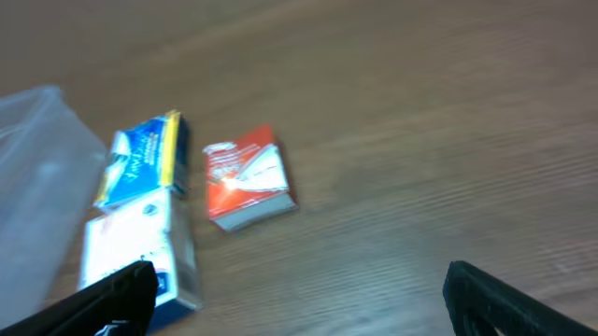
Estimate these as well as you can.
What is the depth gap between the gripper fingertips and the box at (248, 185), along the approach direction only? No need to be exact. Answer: Approx. 16 cm.
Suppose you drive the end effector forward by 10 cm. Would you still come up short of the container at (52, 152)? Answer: Yes.
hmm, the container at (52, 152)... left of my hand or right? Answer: Left.
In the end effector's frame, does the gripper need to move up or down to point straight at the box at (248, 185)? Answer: Down.
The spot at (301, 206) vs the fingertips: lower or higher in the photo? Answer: Higher.
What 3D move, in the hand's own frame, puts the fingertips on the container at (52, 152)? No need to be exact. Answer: 26 cm left / 5 cm down / 22 cm forward.
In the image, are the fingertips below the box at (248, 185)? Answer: Yes.
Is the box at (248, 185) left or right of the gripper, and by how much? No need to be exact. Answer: 4 cm left.
